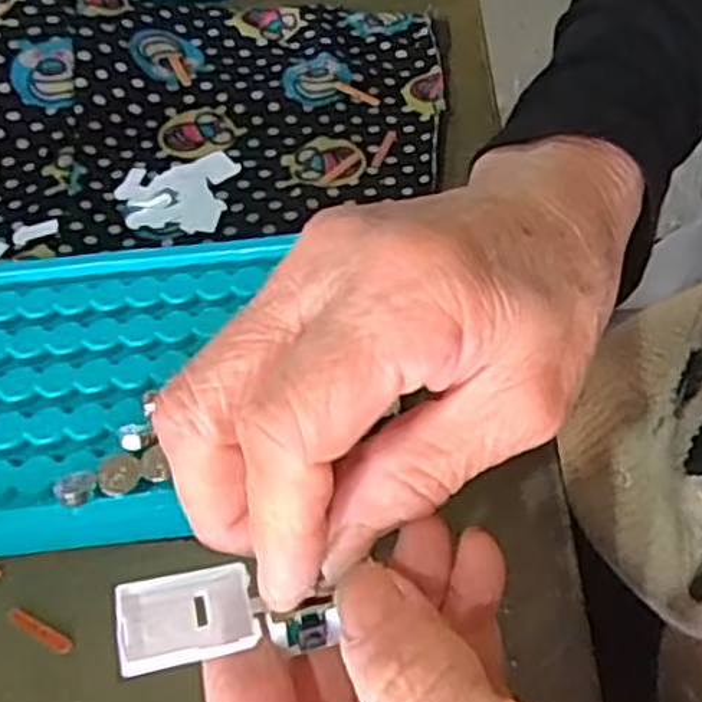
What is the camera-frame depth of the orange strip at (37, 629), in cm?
24.5
